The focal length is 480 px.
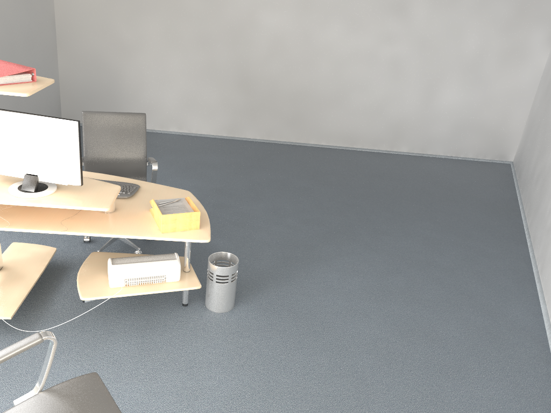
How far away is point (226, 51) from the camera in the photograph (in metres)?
6.66

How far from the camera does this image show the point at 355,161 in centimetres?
685

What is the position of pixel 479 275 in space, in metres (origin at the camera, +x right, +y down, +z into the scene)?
(1.81, 0.61, 4.22)

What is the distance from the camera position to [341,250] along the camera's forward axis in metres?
4.35

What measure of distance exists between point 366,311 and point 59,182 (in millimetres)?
2253

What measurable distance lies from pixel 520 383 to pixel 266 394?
1635 mm

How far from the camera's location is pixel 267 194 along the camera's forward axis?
5.34 metres

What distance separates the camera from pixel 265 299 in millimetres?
3511

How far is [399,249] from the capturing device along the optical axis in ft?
14.7

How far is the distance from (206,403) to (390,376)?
113cm

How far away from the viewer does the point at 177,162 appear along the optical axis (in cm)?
597

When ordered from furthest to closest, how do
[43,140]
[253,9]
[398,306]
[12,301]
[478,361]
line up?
[253,9] > [398,306] > [478,361] > [12,301] > [43,140]

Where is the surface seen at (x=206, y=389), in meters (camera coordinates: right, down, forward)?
(-0.38, 1.02, 2.67)

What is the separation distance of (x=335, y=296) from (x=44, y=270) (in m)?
2.18

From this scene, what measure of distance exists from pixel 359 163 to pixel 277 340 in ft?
13.6

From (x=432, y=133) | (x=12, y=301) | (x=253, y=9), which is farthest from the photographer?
(x=432, y=133)

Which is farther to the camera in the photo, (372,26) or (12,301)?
(372,26)

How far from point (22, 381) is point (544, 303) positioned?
3774mm

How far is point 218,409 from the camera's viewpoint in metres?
2.55

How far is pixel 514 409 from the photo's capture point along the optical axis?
110 inches

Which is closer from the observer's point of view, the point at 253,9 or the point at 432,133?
the point at 253,9

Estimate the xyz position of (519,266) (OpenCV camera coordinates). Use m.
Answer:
(2.28, 0.57, 4.46)

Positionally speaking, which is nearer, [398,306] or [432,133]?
[398,306]
